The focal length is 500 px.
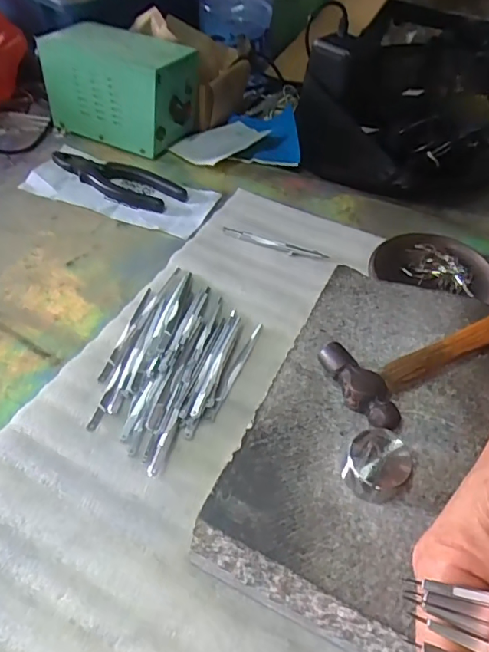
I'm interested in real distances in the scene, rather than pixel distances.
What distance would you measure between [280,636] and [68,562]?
0.13 m

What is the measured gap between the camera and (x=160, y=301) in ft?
1.42

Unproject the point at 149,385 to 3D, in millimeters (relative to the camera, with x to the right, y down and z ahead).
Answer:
(-71, 44, 368)

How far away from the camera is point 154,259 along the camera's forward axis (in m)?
0.48

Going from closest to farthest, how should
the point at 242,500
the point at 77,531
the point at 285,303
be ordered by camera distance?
the point at 242,500 < the point at 77,531 < the point at 285,303

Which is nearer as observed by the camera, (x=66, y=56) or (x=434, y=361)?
(x=434, y=361)

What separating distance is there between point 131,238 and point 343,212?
229 mm

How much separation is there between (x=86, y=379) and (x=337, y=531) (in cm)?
21.7

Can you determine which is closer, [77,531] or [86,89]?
[77,531]

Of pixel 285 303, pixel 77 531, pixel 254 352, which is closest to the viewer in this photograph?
pixel 77 531

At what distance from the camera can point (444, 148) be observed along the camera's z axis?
1.818 ft

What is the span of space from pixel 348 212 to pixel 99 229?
0.27m

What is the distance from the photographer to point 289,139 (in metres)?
0.62

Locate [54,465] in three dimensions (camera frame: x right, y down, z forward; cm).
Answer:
(-12.7, 9.4, 33.3)

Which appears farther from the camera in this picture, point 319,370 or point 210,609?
point 319,370

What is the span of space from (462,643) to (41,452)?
0.27 m

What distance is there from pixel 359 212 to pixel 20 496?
16.59 inches

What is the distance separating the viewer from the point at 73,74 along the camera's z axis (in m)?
0.58

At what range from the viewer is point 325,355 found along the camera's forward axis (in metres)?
0.32

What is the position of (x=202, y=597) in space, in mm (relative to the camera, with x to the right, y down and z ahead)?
(-24, 156, 286)

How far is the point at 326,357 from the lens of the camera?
1.041 feet

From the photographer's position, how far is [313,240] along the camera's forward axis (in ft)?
1.65

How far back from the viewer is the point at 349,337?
34.8cm
